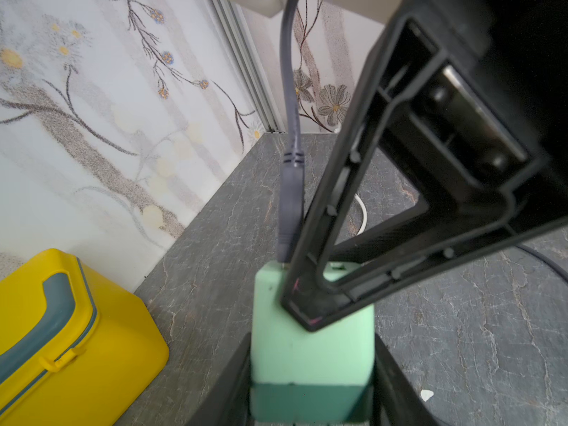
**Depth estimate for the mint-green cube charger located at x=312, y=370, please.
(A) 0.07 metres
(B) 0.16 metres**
A

